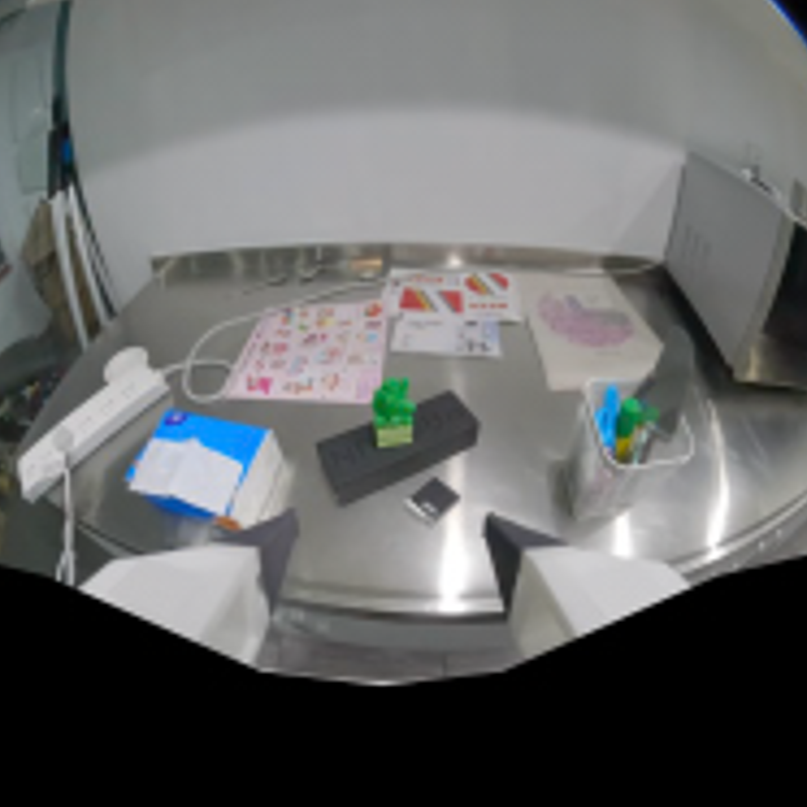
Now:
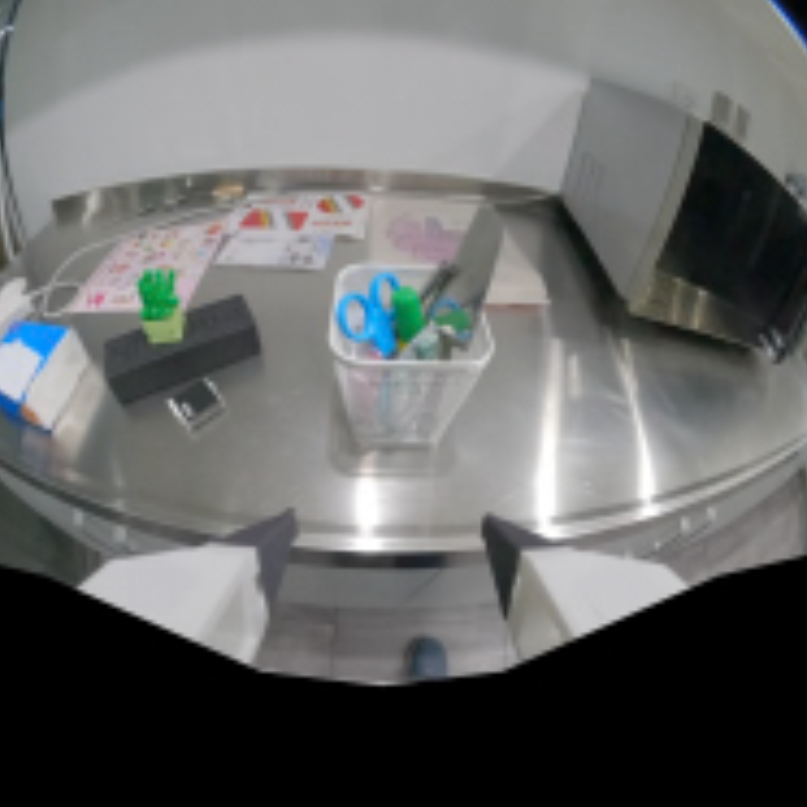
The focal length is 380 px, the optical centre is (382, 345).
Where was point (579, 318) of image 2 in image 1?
[700, 387]
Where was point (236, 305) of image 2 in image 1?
[452, 403]
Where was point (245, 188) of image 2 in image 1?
[383, 262]
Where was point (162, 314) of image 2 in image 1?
[404, 422]
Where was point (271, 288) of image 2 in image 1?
[459, 378]
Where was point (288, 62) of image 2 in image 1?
[425, 136]
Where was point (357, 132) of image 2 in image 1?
[493, 209]
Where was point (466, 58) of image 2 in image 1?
[588, 137]
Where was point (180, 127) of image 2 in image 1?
[309, 196]
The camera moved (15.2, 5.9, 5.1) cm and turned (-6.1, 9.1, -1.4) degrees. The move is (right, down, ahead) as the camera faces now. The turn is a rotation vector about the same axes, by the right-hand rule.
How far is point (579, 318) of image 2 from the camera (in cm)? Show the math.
Same point in image 1: (700, 387)
Lens distortion: too large to triangulate
Depth by eye ≈ 43.1 cm
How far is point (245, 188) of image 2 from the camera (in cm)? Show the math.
Same point in image 1: (383, 262)
Lens distortion: too large to triangulate
Depth by eye ≈ 63.7 cm
